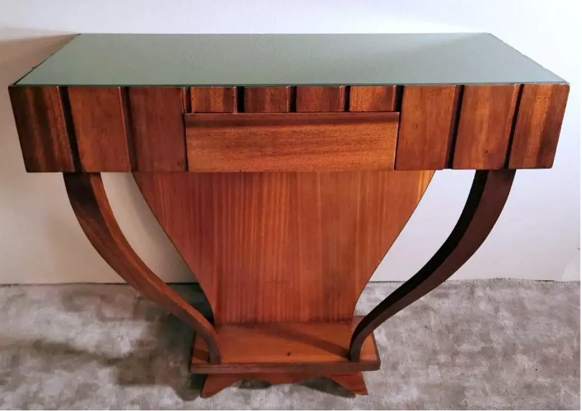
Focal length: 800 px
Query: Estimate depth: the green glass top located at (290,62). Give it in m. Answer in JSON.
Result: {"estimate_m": 1.538}
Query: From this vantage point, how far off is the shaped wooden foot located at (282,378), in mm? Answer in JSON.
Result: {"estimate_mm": 1906}
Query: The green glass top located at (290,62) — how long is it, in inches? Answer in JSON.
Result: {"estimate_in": 40.6}
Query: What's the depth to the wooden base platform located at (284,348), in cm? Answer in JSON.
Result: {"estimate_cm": 191.6}
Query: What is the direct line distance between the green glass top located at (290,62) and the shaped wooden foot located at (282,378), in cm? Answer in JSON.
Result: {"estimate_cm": 77.9}
